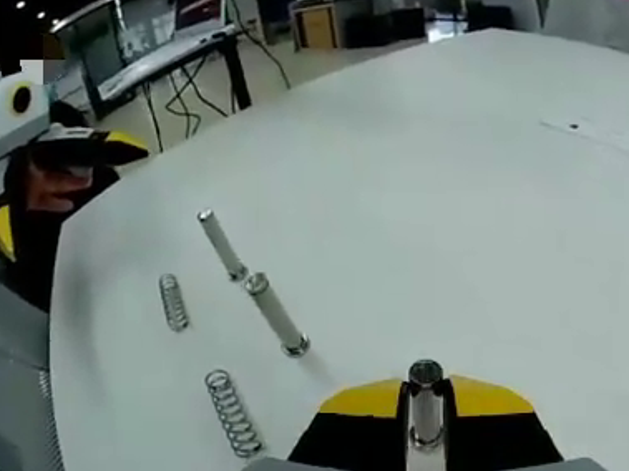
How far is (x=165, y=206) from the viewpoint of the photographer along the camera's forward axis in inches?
15.59

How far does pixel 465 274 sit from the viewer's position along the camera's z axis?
0.661 feet

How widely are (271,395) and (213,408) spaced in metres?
0.039

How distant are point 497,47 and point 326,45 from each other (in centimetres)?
473.7

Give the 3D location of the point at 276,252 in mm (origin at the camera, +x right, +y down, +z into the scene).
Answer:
(-30, 13, 271)

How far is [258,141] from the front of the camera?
0.461m

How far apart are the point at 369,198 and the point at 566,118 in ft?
0.890

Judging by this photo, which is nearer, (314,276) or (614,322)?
(614,322)

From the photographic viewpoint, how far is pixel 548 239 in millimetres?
199

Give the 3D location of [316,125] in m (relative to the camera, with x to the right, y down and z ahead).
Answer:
(-0.002, -0.146, 0.455)

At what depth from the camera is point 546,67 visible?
48.4 centimetres

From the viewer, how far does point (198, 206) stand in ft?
1.210

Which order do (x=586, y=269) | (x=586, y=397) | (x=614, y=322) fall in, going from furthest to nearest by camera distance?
(x=586, y=269) > (x=614, y=322) > (x=586, y=397)

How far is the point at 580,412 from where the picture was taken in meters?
0.114

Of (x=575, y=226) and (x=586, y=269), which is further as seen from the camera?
(x=575, y=226)

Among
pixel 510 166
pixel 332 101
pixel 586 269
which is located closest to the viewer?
pixel 586 269

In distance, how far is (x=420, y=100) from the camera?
44.5cm

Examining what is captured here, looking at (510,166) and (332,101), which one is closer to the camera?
(510,166)

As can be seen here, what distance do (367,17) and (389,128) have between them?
503.6 centimetres

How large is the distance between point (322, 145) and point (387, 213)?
0.163 meters

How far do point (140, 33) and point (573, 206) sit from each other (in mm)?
5886

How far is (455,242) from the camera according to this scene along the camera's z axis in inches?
8.82

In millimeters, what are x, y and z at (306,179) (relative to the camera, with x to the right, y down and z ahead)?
(-9, -54, 345)
